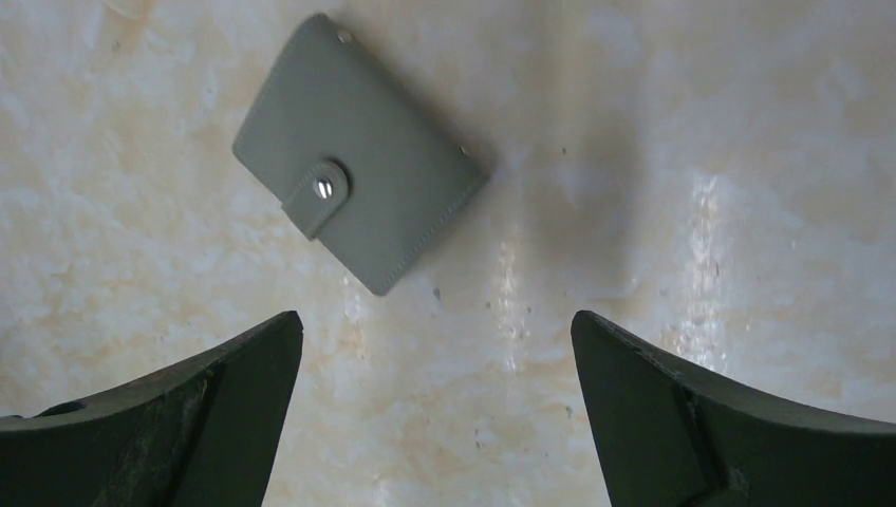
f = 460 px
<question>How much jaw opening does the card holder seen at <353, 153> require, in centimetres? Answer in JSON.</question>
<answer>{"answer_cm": 10.4}</answer>
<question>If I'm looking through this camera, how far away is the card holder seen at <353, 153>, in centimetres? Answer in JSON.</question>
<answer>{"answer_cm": 20.0}</answer>
